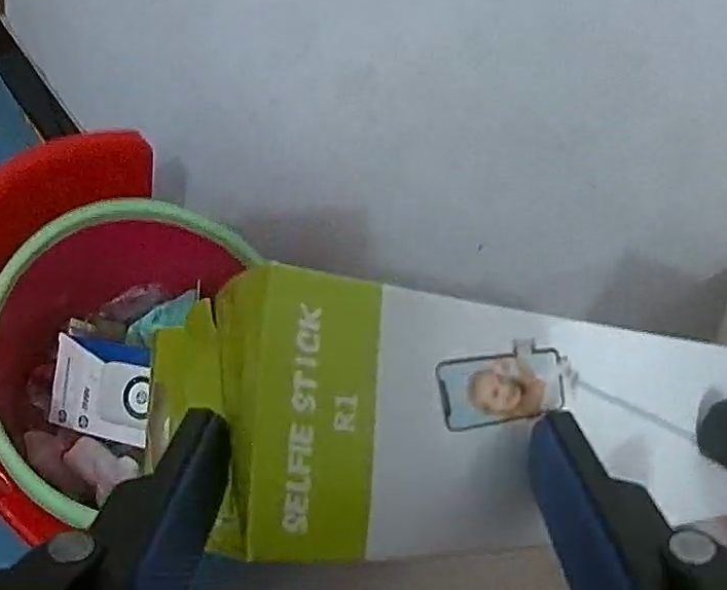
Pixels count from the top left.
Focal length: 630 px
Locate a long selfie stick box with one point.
(464, 443)

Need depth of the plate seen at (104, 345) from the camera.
Not in view.

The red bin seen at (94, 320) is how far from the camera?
~0.522 meters.

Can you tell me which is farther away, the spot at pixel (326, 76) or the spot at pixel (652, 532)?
The spot at pixel (326, 76).

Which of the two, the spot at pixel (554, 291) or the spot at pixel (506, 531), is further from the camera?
The spot at pixel (554, 291).

